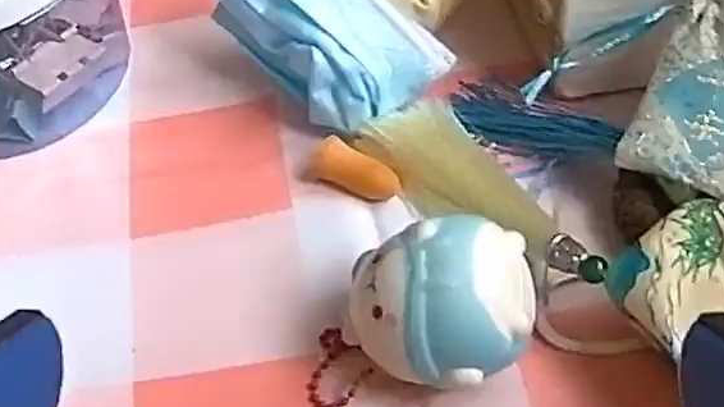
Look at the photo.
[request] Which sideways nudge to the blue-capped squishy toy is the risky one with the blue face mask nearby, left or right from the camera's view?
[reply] left
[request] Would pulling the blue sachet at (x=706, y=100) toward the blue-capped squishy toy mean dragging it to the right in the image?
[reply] no
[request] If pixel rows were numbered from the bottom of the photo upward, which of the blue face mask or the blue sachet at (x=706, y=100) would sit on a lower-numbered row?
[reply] the blue sachet
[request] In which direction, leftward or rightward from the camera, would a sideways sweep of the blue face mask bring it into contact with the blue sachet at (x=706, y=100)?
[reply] rightward
